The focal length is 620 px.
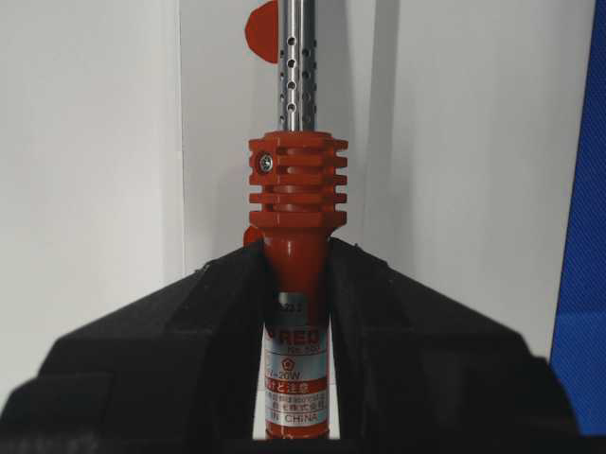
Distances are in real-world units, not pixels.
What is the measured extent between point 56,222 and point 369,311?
0.137m

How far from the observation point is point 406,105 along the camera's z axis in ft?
0.694

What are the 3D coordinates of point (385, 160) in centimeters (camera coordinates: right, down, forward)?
(3.0, -2.6, 21.4)

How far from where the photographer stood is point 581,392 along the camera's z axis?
26.1cm

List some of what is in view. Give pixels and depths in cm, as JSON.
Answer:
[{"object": "iron", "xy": [295, 218], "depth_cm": 14.5}]

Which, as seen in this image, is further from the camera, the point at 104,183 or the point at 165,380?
the point at 104,183

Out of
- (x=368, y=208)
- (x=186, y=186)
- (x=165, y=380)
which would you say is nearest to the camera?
(x=165, y=380)

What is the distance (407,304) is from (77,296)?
0.459 ft

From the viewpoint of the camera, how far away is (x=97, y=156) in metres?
0.196

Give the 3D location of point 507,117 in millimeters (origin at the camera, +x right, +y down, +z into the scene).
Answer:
(75, -42, 220)

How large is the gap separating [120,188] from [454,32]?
0.405 ft

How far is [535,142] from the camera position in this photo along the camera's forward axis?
224mm

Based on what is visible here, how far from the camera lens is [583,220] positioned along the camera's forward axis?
0.241 metres

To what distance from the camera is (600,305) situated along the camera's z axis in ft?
0.826

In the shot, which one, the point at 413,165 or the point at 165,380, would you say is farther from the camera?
the point at 413,165

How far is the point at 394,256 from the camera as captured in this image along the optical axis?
22.1 centimetres

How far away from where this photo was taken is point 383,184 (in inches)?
8.48

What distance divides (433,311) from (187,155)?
109mm
